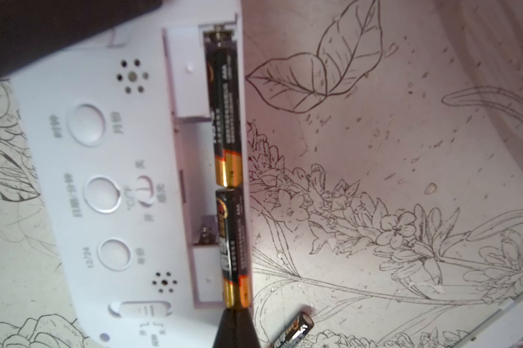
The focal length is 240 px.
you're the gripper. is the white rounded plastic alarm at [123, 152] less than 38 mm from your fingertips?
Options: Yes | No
No
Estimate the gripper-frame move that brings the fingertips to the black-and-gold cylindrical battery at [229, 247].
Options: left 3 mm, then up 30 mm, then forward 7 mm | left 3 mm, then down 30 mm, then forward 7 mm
left 3 mm, then up 30 mm, then forward 7 mm
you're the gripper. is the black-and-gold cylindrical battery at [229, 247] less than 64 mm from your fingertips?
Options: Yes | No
Yes
